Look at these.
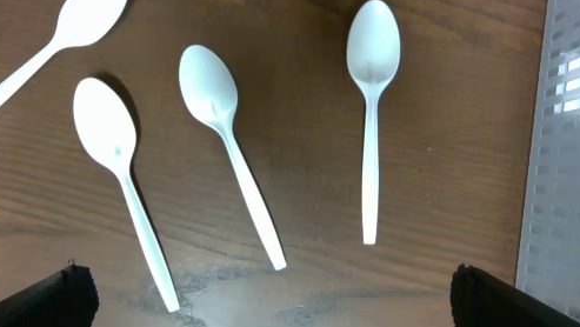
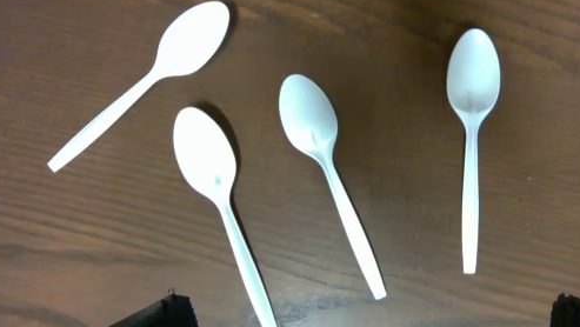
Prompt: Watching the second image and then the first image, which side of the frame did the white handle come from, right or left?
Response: Right.

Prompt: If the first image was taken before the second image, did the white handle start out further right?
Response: No.

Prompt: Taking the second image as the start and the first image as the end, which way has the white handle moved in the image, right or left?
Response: Left.

